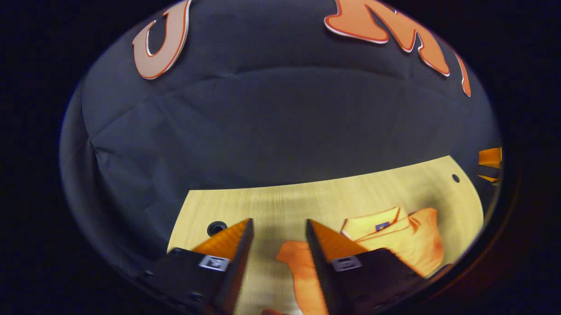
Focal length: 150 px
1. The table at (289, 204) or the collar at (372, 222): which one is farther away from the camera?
table
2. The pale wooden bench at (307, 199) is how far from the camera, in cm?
39.2
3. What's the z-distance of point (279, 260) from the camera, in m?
0.255
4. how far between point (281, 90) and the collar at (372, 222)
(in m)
0.398
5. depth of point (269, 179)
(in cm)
38.8
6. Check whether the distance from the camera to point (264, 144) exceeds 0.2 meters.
yes
